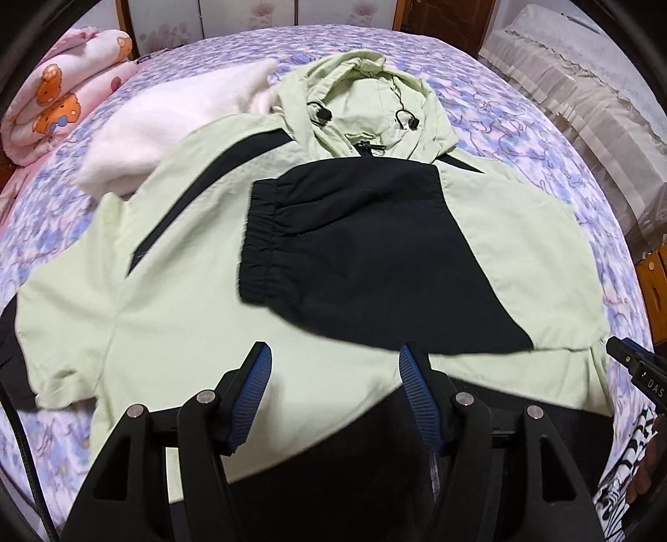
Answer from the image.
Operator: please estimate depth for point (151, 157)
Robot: 21.5 cm
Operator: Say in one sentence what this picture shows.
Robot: The picture shows a black two-fingered gripper over a light green and black jacket laid out on a floral-patterned surface.
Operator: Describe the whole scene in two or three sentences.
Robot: A pale green and black jacket with a hood lies spread out on a purple and white patterned surface, with one sleeve folded across its front. Two black gripper fingers with bluish ribbed pads reach in from the bottom edge, and another black device is partly visible at the right. Behind the jacket are a white fluffy cloth, folded pink bedding with orange cartoon animals, and some furniture.
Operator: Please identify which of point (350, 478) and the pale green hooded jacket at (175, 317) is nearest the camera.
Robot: point (350, 478)
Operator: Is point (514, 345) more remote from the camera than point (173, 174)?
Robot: no
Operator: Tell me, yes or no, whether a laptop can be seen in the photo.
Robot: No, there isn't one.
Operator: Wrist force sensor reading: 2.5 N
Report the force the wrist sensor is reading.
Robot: 2.5 N
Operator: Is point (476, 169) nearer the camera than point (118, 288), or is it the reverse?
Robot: point (118, 288)
